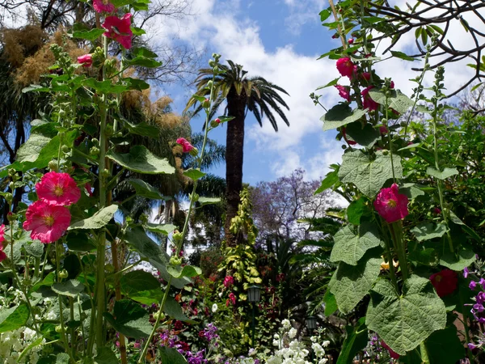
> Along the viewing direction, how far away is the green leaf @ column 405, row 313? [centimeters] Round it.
165
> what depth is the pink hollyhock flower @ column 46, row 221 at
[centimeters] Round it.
155
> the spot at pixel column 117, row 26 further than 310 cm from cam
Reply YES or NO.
NO.
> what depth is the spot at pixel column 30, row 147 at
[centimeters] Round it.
163
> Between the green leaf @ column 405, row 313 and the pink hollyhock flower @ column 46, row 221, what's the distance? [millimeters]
837
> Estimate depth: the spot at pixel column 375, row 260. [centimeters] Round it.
170
